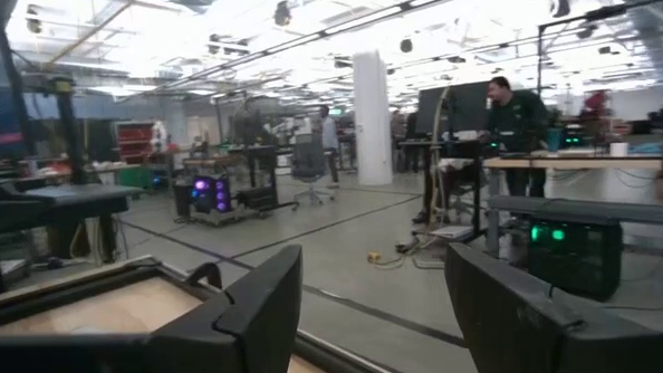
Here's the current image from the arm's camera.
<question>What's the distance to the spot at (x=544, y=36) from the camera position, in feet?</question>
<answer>The spot at (x=544, y=36) appears at a camera distance of 10.0 ft.</answer>
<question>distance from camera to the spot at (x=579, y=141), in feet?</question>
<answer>The z-distance from the camera to the spot at (x=579, y=141) is 9.0 ft.</answer>
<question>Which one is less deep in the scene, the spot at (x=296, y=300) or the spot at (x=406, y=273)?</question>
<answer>Between the spot at (x=296, y=300) and the spot at (x=406, y=273), the one that comes first in depth is the spot at (x=296, y=300).</answer>
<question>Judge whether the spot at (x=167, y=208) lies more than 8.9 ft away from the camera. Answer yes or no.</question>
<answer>Yes.</answer>
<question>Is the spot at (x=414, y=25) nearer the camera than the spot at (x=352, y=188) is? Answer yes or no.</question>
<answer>Yes.</answer>
